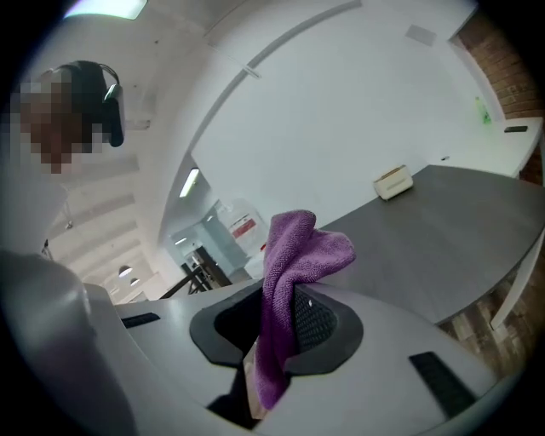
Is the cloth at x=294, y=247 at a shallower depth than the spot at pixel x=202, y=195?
yes

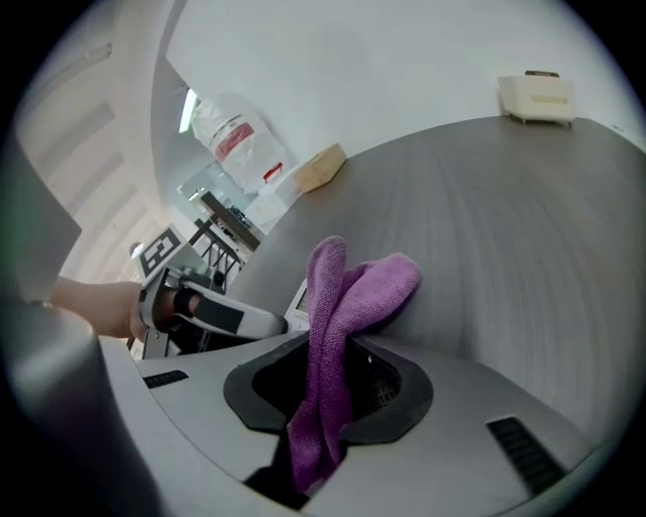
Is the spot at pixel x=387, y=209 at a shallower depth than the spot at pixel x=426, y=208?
no

